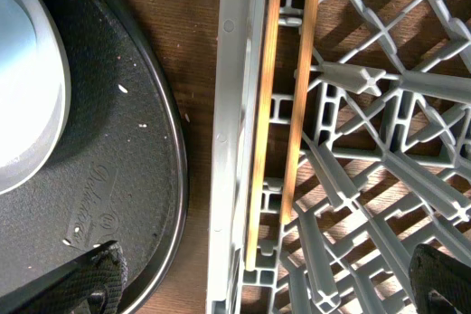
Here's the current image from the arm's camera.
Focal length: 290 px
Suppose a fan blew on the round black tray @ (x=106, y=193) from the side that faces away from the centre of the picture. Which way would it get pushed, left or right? right
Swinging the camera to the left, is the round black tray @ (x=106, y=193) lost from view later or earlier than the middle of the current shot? later
